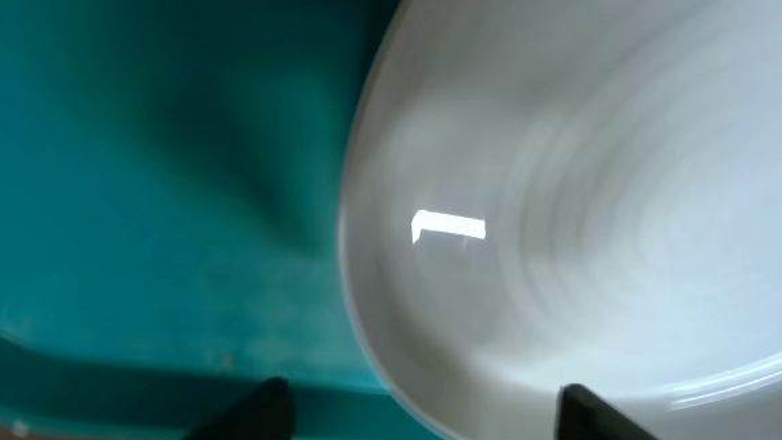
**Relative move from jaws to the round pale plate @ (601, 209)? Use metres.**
0.043 to the right; 0.034 up; 0.027 forward

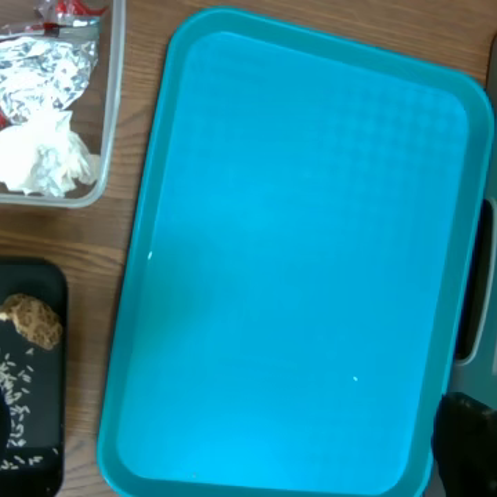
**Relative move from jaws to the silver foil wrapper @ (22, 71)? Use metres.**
0.131 to the left; 0.049 up; 0.245 forward

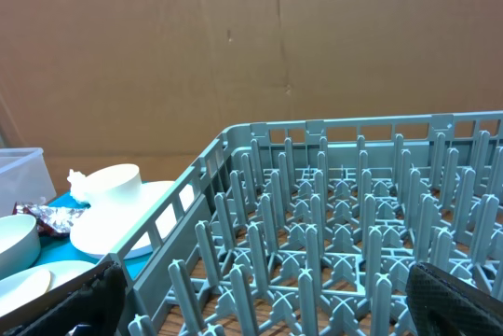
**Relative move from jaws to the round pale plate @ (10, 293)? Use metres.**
0.295 to the left; 0.205 down; 0.179 forward

